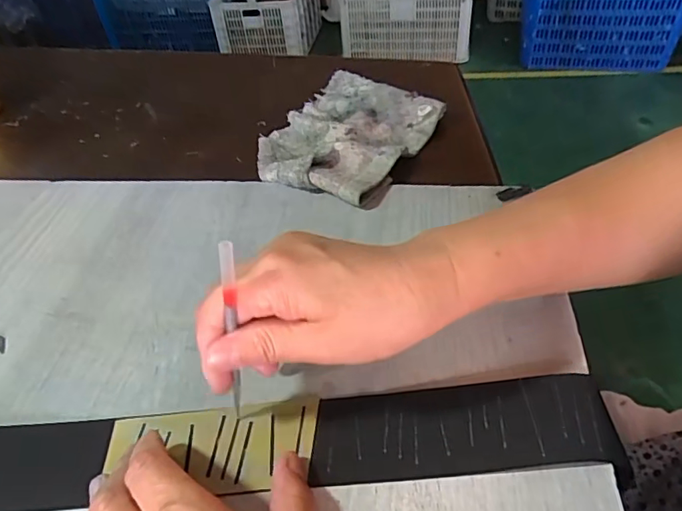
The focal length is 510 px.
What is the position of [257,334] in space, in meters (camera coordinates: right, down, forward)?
(-0.040, 0.038, 0.248)

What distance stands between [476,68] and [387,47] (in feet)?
1.35

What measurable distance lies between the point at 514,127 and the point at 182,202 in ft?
5.88

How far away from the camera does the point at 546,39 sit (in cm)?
205.5

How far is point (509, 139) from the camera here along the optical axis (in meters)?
1.95

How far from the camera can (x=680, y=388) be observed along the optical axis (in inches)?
44.29

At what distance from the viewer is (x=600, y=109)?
1941 mm

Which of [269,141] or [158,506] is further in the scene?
[269,141]

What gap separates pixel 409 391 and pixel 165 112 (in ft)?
1.48

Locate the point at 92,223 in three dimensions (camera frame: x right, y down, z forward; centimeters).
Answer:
(-20.8, -2.7, 42.7)

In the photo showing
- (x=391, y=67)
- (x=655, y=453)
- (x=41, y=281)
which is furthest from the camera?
(x=391, y=67)

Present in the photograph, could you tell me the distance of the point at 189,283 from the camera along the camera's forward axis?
37.5cm

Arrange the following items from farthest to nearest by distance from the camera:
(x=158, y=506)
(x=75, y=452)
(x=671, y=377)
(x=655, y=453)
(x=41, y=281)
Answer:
(x=671, y=377) → (x=655, y=453) → (x=41, y=281) → (x=75, y=452) → (x=158, y=506)

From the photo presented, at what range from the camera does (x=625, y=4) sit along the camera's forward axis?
1.86 meters

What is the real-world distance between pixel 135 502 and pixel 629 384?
120.1 centimetres

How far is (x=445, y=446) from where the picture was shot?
27.1 cm

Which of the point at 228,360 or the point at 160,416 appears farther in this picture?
the point at 160,416

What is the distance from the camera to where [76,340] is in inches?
13.52

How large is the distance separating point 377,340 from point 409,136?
307mm

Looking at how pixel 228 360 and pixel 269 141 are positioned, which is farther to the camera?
pixel 269 141

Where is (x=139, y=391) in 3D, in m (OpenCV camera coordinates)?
(-0.123, 0.083, 0.312)

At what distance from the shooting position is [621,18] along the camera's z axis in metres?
1.90

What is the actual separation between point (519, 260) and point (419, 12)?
87.13 inches
